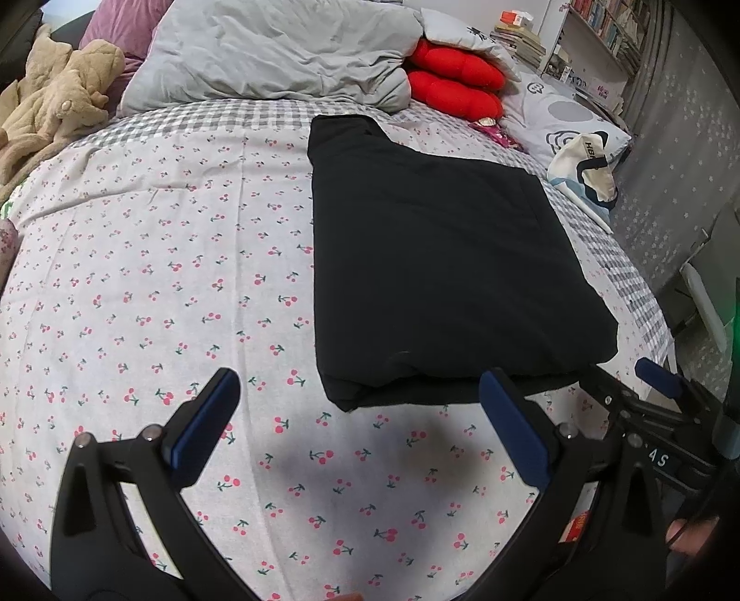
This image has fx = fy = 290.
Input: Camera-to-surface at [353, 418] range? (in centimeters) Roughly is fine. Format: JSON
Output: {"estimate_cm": 22}
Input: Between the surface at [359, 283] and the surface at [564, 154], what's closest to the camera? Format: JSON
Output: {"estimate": "surface at [359, 283]"}
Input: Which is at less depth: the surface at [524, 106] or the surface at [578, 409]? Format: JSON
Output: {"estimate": "surface at [578, 409]"}
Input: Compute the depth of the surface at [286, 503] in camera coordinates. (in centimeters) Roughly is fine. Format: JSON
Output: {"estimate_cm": 17}
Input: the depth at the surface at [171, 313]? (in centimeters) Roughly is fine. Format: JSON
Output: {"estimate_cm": 23}
